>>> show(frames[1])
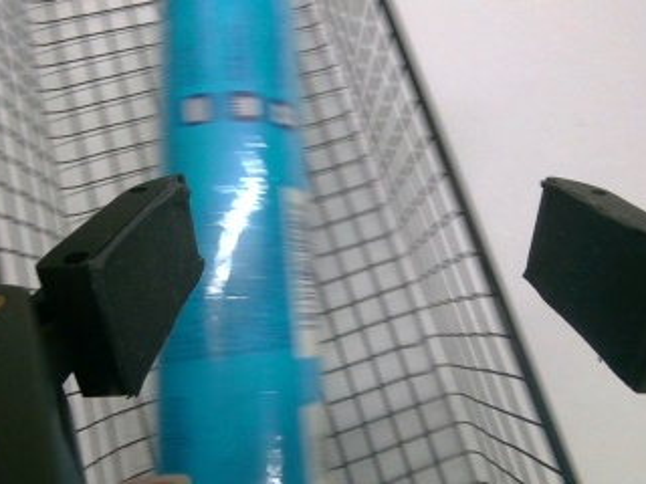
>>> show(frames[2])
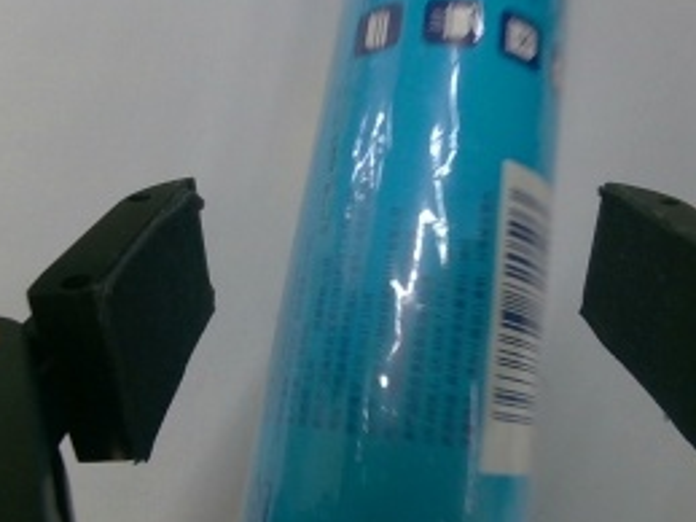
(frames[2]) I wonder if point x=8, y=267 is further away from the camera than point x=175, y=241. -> yes
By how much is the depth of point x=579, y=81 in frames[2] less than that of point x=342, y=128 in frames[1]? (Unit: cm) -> 2.8
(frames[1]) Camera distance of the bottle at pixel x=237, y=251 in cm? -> 13.2
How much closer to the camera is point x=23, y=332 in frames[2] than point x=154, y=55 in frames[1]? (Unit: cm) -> 15.2
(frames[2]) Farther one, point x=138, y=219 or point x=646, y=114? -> point x=646, y=114
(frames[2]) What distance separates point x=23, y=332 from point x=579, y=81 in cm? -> 17.6
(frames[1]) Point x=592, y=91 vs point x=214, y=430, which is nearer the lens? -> point x=214, y=430
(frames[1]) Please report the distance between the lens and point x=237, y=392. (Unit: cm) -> 12.1
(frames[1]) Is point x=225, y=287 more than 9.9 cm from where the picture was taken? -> yes
